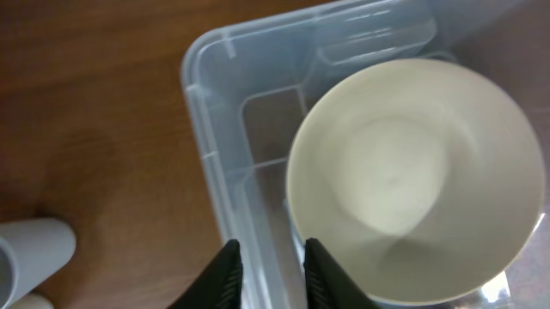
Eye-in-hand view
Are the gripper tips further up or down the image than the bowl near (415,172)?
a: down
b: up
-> a
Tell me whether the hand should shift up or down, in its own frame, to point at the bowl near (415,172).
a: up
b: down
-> b
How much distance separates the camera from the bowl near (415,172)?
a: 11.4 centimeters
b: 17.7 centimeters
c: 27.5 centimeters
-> c
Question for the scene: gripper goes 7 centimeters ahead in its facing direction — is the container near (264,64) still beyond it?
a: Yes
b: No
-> a
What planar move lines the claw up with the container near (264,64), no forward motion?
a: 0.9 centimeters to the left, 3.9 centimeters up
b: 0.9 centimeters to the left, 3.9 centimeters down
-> a
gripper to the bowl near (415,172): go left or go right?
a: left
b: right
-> b
